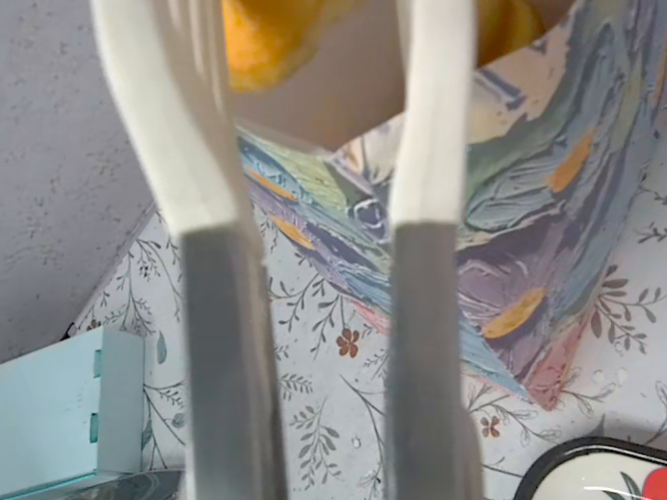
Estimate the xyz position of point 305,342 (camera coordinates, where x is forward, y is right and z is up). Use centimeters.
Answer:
(45.9, -1.9, -6.0)

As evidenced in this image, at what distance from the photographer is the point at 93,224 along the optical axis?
0.64 meters

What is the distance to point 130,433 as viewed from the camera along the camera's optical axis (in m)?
0.49

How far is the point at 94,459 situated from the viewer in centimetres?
46.6

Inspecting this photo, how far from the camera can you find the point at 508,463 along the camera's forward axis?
362mm

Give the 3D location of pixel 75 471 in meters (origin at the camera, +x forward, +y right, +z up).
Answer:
(0.470, -0.181, -0.147)

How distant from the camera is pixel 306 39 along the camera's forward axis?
0.12m

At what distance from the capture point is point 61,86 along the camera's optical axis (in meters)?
0.56

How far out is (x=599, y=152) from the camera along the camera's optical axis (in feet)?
0.65

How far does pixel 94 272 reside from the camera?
2.167ft

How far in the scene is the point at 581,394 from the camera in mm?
356
